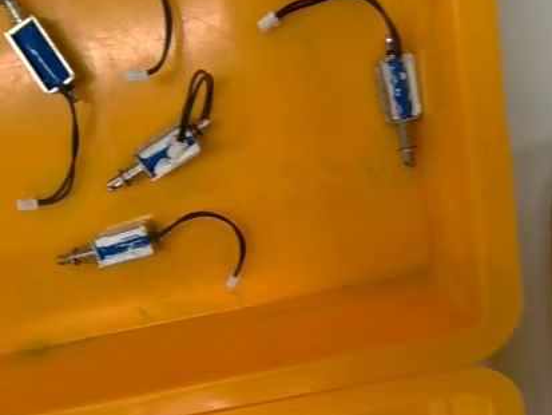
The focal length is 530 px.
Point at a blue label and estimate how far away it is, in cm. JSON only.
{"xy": [30, 39], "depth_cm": 22.8}
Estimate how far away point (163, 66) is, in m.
0.245
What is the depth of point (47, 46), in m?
0.229
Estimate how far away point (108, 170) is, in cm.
26.1
